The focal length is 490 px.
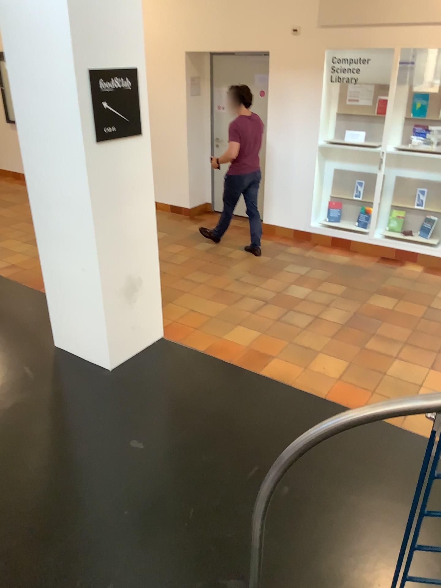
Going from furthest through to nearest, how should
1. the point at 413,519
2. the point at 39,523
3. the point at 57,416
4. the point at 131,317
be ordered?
the point at 131,317
the point at 57,416
the point at 39,523
the point at 413,519

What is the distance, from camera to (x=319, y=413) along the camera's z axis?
314cm

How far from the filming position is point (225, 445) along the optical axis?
2.88m

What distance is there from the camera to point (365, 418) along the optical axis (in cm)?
108

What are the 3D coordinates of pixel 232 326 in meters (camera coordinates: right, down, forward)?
(0.10, 0.33, 4.12)

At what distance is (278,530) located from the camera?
2.33 m

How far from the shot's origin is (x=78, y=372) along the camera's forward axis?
353 centimetres

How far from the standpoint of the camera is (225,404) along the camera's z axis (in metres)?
3.21

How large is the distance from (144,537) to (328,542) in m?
0.86

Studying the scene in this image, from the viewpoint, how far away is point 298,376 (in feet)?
11.4

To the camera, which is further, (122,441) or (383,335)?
(383,335)

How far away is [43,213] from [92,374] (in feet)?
3.87

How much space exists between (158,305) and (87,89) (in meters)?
1.70

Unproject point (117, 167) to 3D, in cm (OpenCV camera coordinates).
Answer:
(-65, -76, 311)

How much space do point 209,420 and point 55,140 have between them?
1.98m

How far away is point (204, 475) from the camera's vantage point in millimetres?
2666

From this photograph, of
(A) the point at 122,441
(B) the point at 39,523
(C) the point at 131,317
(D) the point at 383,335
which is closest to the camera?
(B) the point at 39,523

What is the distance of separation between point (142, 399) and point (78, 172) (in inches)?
59.5

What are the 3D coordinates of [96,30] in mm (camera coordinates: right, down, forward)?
(-693, -1452, 2754)

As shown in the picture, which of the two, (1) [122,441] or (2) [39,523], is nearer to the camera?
(2) [39,523]

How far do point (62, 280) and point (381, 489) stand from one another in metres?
2.46

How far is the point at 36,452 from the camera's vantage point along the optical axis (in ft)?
9.16
